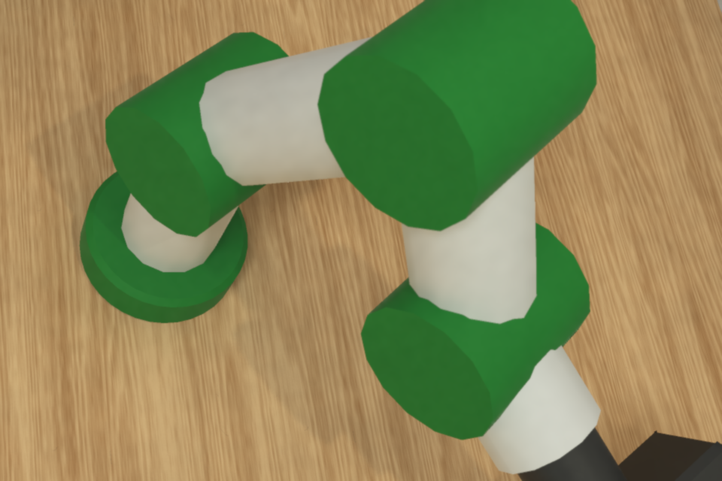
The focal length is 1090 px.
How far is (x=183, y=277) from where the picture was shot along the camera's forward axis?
674 mm

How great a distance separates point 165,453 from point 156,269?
0.112m

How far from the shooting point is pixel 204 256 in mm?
670

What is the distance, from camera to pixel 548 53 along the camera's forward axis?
0.422 m

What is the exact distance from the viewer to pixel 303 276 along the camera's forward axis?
2.442 feet

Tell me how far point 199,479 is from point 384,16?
0.405 m

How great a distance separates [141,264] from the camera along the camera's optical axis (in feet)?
2.190

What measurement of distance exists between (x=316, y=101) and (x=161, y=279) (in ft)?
0.787

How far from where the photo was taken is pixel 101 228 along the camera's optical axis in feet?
2.193

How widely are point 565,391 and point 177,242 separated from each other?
0.802 feet

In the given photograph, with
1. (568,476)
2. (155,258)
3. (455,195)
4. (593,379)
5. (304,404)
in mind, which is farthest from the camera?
(593,379)

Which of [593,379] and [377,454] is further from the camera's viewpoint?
[593,379]

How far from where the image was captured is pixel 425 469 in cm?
71.5

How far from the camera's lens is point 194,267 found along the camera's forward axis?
67.9 cm

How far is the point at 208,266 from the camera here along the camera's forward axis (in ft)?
2.241

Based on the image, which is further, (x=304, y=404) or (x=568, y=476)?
(x=304, y=404)

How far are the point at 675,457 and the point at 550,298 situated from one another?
0.125 m

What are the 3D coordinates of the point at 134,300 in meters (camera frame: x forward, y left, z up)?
(0.664, 0.138, -0.036)

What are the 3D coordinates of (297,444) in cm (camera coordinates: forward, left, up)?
(69.1, 4.0, -13.0)

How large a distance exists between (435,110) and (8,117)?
16.38 inches

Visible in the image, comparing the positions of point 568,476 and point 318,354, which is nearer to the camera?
point 568,476

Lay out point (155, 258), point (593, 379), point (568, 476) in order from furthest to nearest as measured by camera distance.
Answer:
point (593, 379) > point (155, 258) > point (568, 476)

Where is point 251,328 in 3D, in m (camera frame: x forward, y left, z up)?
(0.714, 0.072, -0.058)
